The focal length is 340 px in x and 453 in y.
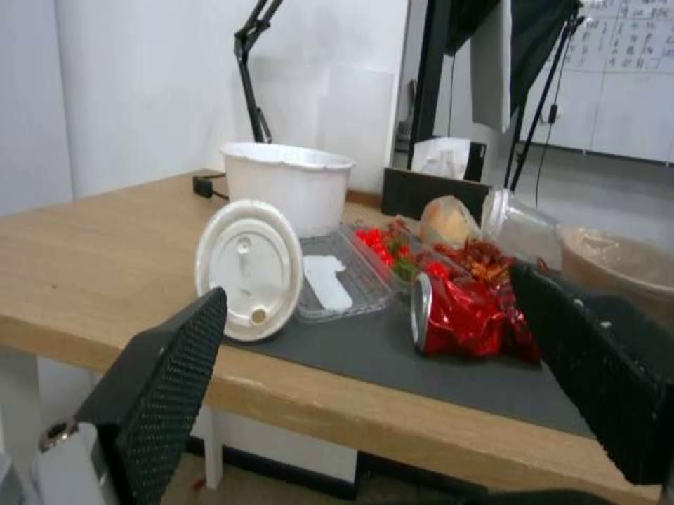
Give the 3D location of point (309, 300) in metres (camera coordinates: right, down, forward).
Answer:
(-0.030, 0.032, 0.362)

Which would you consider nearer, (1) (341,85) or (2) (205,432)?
(1) (341,85)

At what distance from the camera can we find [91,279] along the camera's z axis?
0.344 metres

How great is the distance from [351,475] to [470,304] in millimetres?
912

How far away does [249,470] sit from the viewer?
1120 millimetres

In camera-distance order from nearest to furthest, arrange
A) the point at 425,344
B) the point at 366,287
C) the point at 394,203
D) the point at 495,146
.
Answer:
the point at 425,344 < the point at 366,287 < the point at 394,203 < the point at 495,146

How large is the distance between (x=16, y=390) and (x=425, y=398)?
49.3cm

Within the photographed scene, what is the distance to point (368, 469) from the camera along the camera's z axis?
1.145 meters

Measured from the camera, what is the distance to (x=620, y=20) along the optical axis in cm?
215.0

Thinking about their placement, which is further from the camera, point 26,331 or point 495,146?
point 495,146

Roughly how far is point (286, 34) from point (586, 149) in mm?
2390

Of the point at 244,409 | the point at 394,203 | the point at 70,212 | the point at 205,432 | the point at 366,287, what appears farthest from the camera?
the point at 205,432

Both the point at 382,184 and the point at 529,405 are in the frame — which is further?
the point at 382,184

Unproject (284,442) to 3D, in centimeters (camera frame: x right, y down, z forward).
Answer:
(-16.9, 43.4, 108.4)

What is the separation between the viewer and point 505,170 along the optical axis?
269.1 centimetres

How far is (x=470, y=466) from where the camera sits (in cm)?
23.0

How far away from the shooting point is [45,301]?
0.302 metres

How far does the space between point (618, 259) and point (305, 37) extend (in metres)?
0.688

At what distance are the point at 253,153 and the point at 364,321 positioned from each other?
0.398m

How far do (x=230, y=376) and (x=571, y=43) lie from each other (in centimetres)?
275.7

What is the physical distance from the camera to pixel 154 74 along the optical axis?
2.851ft

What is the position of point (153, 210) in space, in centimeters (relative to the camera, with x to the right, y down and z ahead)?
(-30.3, -6.0, 56.0)

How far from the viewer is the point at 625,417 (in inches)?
2.83
